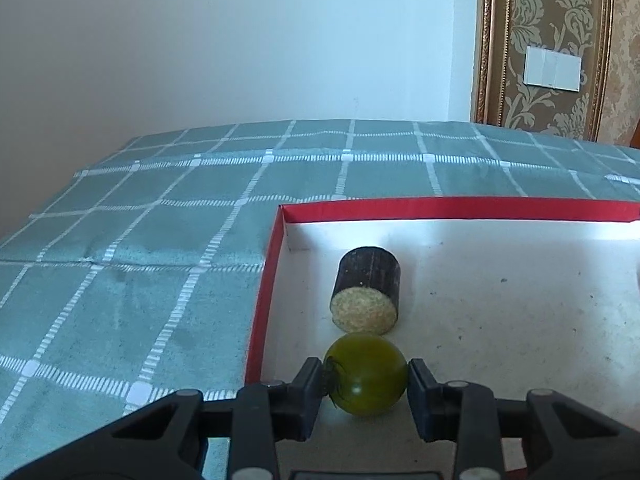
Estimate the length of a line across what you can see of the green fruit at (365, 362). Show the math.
Real size ≈ 3.1 cm
Edge pixels: (365, 333), (365, 415)
Size in pixels = 415 − 333 = 82 px
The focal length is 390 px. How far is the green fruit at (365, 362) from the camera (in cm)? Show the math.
Depth = focal length × real size / size in pixels = 390 × 3.1 / 82 = 14.7 cm
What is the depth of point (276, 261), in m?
0.22
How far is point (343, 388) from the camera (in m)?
0.14
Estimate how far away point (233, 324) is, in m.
0.21
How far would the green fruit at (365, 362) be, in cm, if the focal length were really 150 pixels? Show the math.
Depth = focal length × real size / size in pixels = 150 × 3.1 / 82 = 5.7 cm
